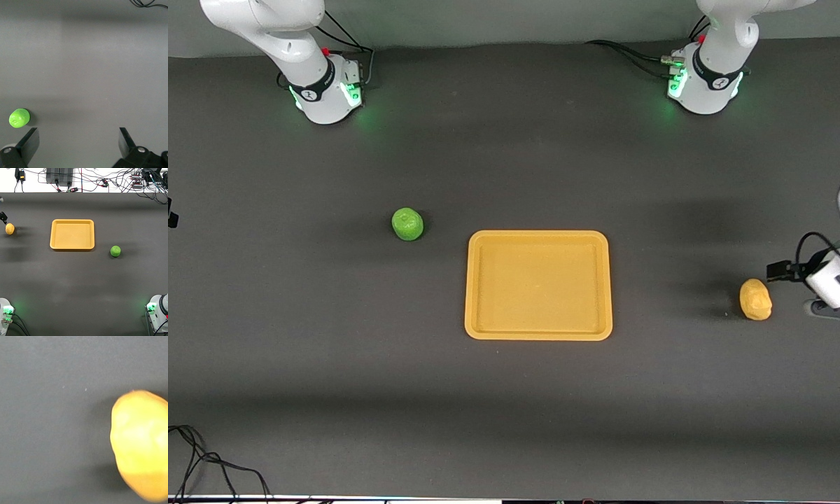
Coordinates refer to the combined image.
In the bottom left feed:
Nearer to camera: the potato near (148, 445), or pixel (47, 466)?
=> potato near (148, 445)
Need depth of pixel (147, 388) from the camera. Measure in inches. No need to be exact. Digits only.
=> 9
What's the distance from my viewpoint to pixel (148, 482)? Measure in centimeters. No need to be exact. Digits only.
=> 20
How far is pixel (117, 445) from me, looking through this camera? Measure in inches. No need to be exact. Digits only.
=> 8
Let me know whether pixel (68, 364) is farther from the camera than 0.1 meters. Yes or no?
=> Yes
